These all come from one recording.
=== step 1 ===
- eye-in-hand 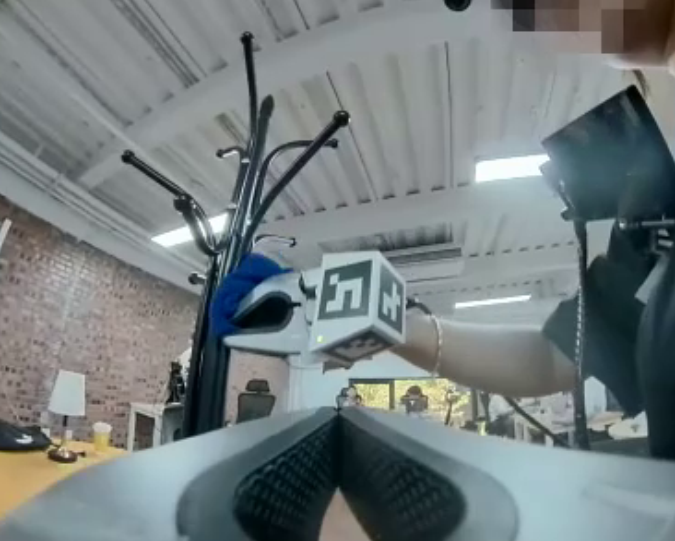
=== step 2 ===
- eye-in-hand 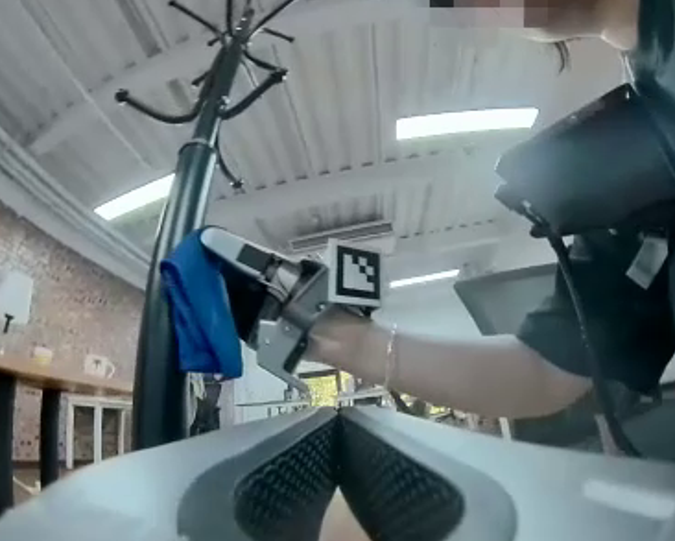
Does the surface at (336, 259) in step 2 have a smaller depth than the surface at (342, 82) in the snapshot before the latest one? Yes
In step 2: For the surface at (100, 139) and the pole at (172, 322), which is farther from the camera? surface at (100, 139)
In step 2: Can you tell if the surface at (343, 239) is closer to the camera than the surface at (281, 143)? No
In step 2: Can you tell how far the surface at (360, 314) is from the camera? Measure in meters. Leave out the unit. 0.28
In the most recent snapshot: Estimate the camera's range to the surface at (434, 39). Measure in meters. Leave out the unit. 1.77
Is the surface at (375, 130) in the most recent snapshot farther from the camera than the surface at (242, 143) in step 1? Yes
